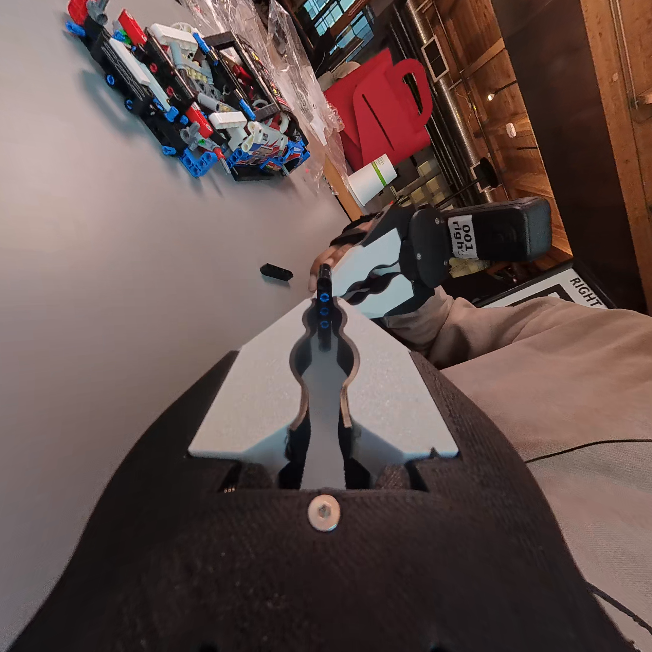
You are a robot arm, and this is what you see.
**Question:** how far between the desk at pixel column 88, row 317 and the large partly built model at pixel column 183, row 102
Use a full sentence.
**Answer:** The vector from the desk at pixel column 88, row 317 to the large partly built model at pixel column 183, row 102 has a length of 18.2 cm.

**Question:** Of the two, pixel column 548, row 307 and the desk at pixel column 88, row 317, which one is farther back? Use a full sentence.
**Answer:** Comparing how far pixel column 548, row 307 and the desk at pixel column 88, row 317 are from the camera, the farther is pixel column 548, row 307.

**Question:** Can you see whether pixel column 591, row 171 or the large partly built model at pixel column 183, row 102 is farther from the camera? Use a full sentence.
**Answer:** Of pixel column 591, row 171 and the large partly built model at pixel column 183, row 102, the more distant from the viewpoint is pixel column 591, row 171.

